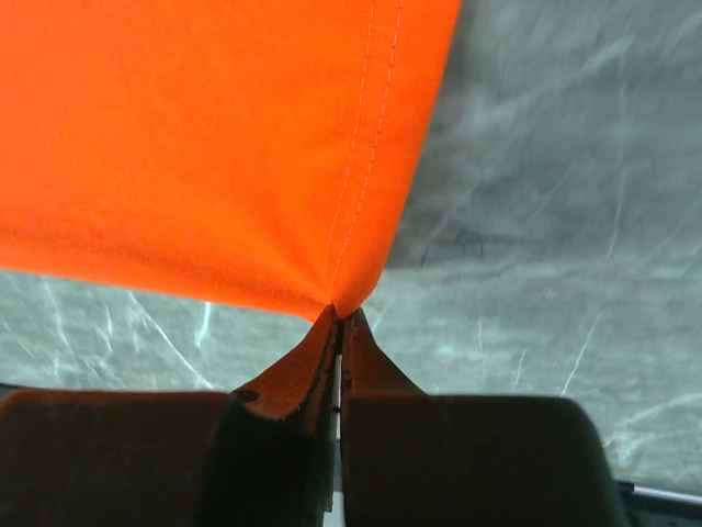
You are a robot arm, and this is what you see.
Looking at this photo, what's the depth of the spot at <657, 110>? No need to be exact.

10 cm.

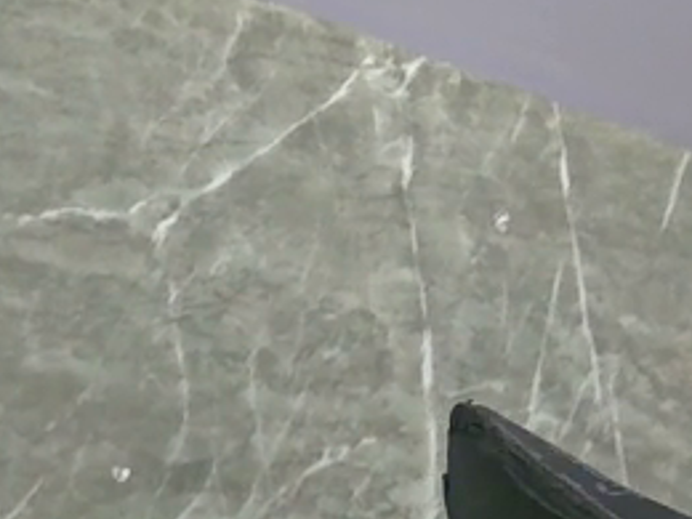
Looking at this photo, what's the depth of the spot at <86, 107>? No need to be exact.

49 cm.

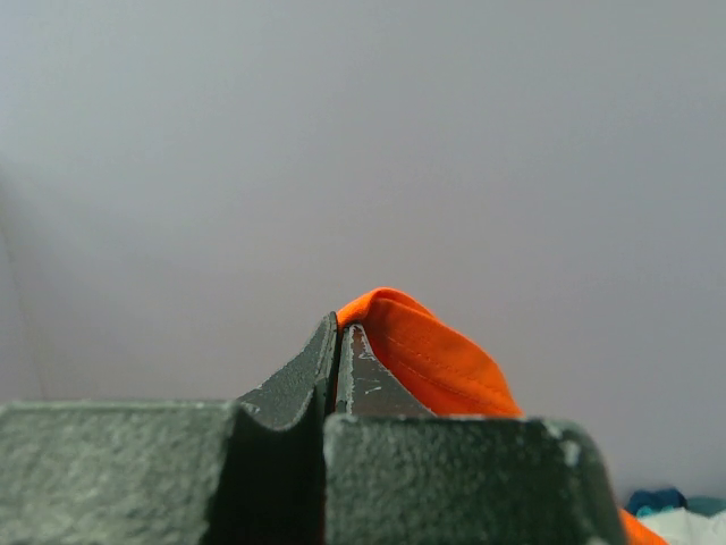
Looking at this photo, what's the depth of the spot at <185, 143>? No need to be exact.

61 cm.

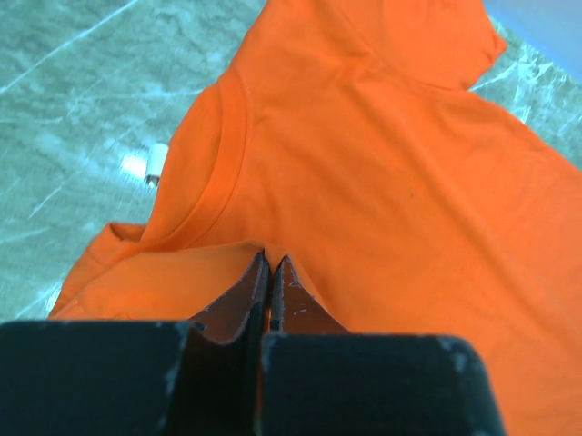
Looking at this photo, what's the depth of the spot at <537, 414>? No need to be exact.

36 cm.

